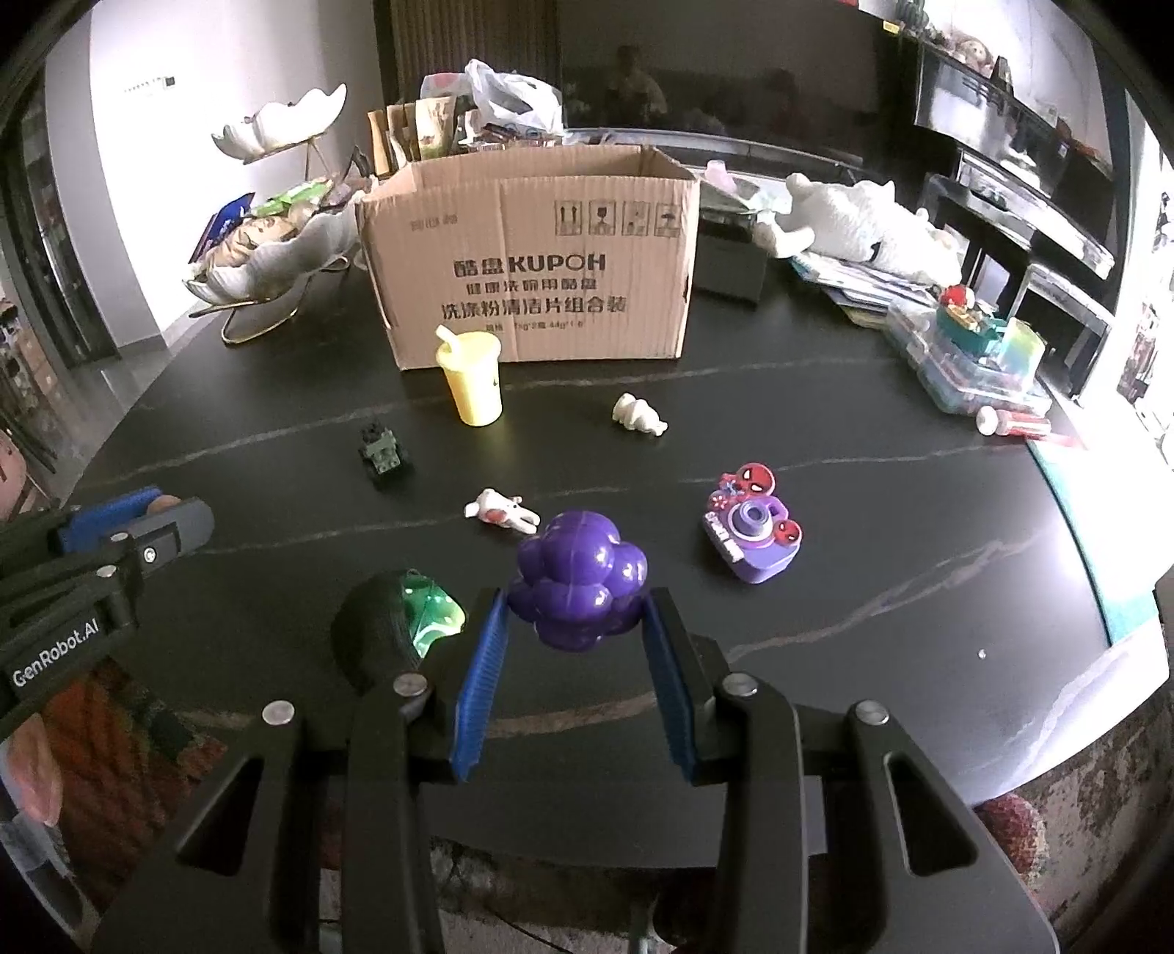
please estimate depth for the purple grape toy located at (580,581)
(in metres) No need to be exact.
0.11
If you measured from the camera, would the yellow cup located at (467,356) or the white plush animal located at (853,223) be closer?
yellow cup
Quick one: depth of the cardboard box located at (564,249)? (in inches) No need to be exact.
11
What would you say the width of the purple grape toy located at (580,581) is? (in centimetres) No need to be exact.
3
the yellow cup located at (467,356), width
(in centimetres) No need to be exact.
3
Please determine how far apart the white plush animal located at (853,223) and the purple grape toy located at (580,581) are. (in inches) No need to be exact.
22
